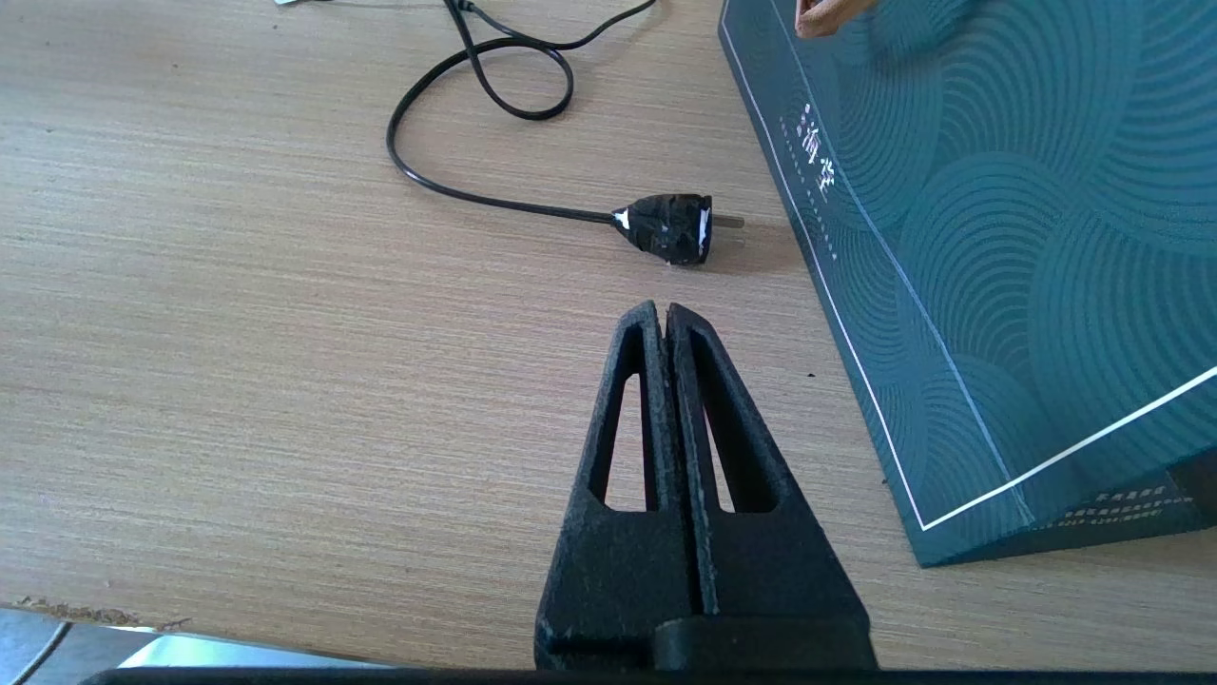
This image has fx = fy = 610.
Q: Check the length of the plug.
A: close to 41 mm
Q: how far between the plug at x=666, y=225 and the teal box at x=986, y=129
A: roughly 128 mm
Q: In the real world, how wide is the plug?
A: About 29 mm across.
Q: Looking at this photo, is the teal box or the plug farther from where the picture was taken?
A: The plug is further away.
